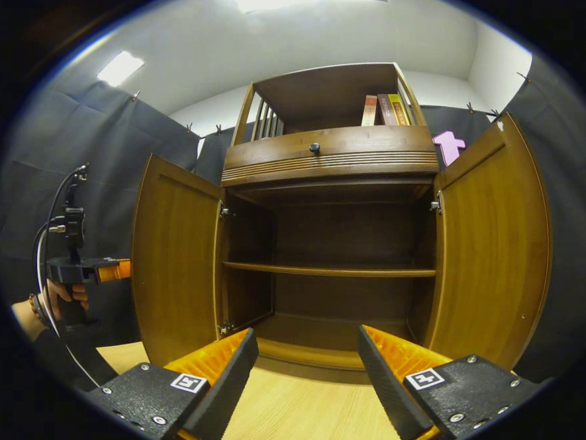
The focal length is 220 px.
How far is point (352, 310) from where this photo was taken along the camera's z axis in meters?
0.75

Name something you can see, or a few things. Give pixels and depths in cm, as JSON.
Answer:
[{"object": "wooden shoe cabinet", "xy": [332, 163], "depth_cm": 48.4}, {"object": "bare inner shelf", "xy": [332, 271], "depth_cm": 45.9}]

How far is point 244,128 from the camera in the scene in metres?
0.69

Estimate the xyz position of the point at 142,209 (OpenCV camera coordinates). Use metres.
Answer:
(-0.300, -0.028, 0.340)

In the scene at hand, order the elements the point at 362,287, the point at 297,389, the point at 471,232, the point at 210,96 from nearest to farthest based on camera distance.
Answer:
the point at 471,232, the point at 297,389, the point at 362,287, the point at 210,96

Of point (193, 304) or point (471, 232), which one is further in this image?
point (193, 304)

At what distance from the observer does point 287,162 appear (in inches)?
20.89

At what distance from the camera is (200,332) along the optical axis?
0.43 meters

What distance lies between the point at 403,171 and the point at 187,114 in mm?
2924

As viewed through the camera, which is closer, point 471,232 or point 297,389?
point 471,232

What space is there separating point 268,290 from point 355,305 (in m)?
0.36

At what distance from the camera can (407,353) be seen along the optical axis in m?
0.09

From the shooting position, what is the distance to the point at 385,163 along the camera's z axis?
43.5 centimetres

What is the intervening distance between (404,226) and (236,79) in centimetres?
248.4

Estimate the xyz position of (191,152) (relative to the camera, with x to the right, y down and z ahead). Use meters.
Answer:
(-0.746, -0.569, 1.358)

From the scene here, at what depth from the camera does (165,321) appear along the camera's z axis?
1.116 feet

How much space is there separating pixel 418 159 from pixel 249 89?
0.76 meters

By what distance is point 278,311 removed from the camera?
85.3 centimetres
